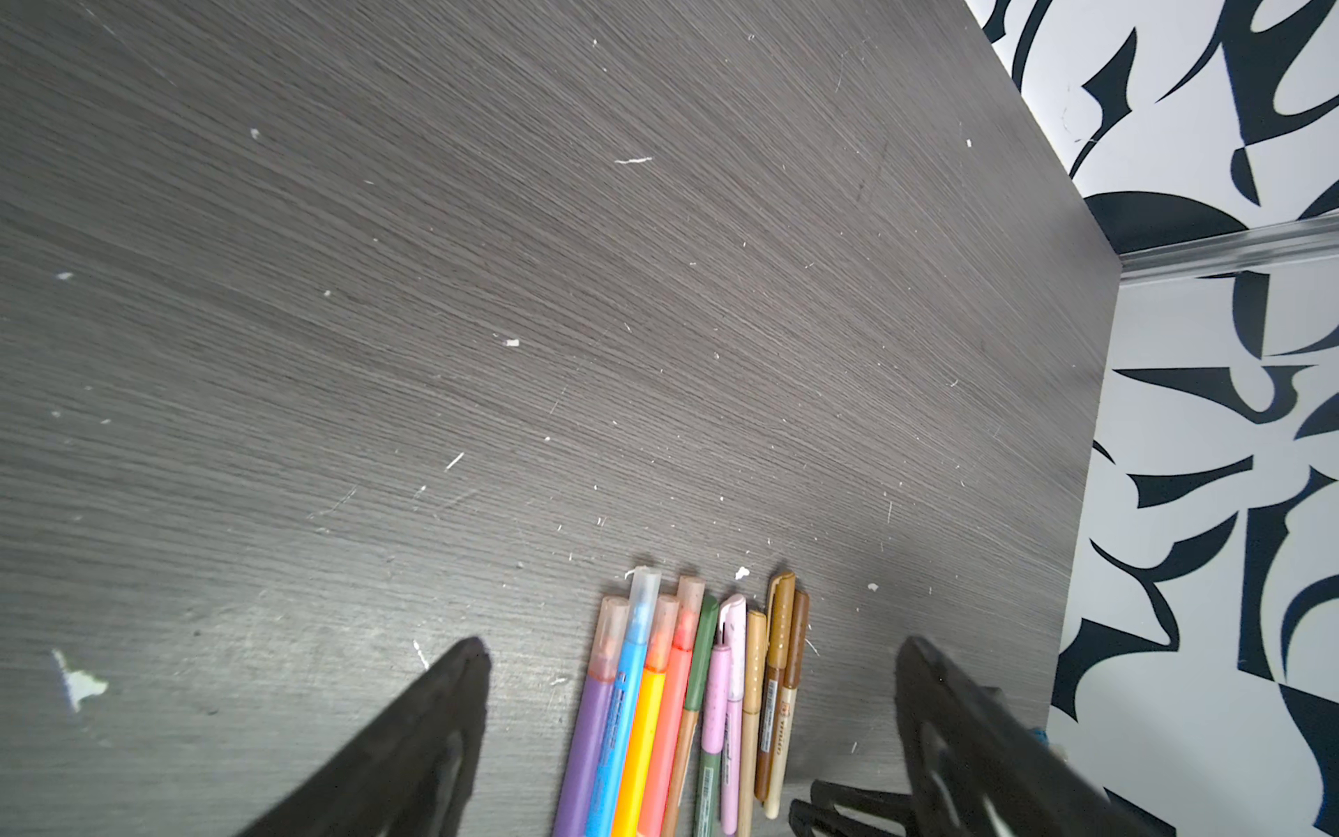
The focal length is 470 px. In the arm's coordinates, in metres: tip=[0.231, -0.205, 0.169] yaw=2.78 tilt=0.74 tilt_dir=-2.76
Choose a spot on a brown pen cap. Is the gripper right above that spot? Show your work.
Brown pen cap: at (802, 597)
Spot straight below the gripper: (502, 518)
Offset right in the picture: about 0.191 m
Offset up in the picture: about -0.072 m
Picture right, in the arm's axes = (cos(yaw), sin(yaw)) = (cos(2.78), sin(2.78)) = (-0.935, 0.354)
Picture up, in the arm's axes = (-sin(yaw), cos(yaw)) = (-0.354, -0.935)
Move = offset right * picture right + offset up * picture up = 0.191 * (-0.935, 0.354) + (-0.072) * (-0.354, -0.935) = (-0.153, 0.135) m
Goal = tip + move = (0.231, -0.205) + (-0.153, 0.135) = (0.078, -0.070) m
Distance to move = sqrt((-0.153)^2 + 0.135^2) = 0.204 m
Lined up (within 0.02 m)? 0.204 >= 0.02, so no
